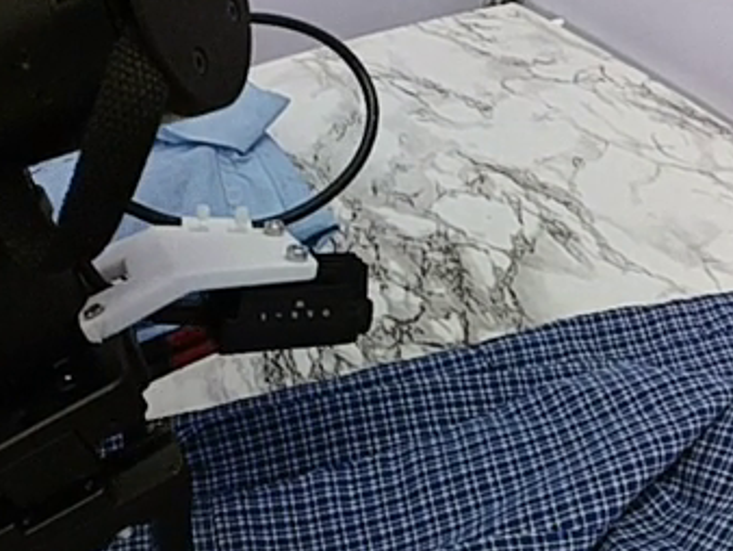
The surface at x=549, y=98 appears at a camera distance of 55.0 centimetres.
The surface at x=441, y=489 sits 28.3 centimetres from the camera.
The camera is separated from the surface at x=5, y=194 by 16.5 centimetres.
The surface at x=515, y=267 sits 40.5 centimetres from the camera.
The estimated depth of the surface at x=467, y=129 from the camera is 51.5 centimetres.
Taking depth into account, the surface at x=441, y=489 and the surface at x=5, y=194 are 19.5 centimetres apart.
